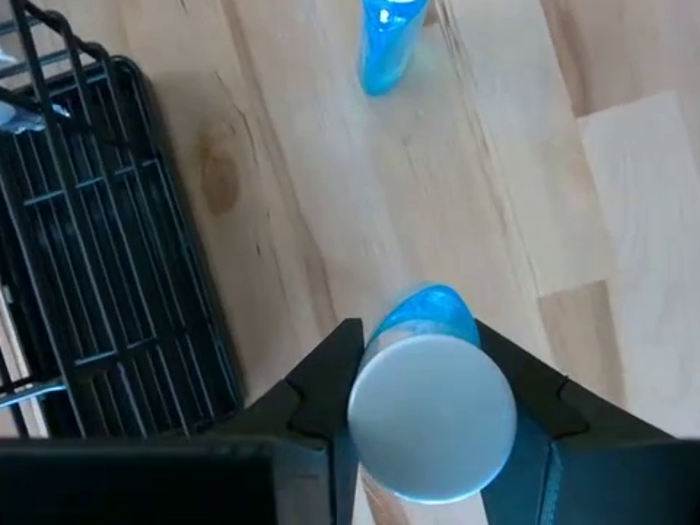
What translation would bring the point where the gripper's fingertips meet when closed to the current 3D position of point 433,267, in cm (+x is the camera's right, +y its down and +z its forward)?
(2.3, -1.8, 9.4)

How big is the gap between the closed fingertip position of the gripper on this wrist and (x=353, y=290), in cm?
9.7

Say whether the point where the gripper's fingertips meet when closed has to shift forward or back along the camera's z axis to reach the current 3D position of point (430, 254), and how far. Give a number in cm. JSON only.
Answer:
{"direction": "forward", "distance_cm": 9.4}

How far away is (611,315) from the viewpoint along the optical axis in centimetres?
19.9

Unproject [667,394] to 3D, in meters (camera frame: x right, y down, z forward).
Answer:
(0.137, 0.057, 0.198)

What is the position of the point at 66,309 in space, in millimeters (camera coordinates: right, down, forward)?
(-119, 20, 200)

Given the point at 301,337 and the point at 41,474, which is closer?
the point at 41,474

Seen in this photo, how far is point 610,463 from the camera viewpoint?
0.154ft

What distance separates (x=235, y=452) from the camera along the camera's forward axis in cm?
3.5

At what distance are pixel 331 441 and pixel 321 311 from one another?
0.14 metres

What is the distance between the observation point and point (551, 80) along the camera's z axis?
0.657ft

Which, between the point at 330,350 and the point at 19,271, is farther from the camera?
the point at 19,271

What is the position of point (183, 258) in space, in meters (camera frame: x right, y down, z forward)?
(-0.068, -0.001, 0.196)

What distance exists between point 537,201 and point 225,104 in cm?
14.2

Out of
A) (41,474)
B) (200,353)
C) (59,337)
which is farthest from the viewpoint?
(200,353)

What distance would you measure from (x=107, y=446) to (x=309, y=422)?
0.099 feet

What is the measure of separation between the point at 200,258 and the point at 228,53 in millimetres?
91

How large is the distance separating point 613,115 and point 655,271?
7.0 cm

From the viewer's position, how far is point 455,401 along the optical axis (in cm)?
6.2

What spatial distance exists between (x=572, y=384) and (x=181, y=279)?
161 mm

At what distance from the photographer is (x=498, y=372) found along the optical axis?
2.49 inches

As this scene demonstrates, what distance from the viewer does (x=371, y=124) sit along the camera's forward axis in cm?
20.4

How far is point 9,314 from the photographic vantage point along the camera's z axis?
0.640 feet

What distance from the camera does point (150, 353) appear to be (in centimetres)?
20.0

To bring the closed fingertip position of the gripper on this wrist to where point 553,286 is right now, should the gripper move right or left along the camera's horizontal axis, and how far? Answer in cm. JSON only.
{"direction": "right", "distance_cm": 7.4}

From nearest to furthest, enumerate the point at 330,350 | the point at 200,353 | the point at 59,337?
1. the point at 330,350
2. the point at 59,337
3. the point at 200,353
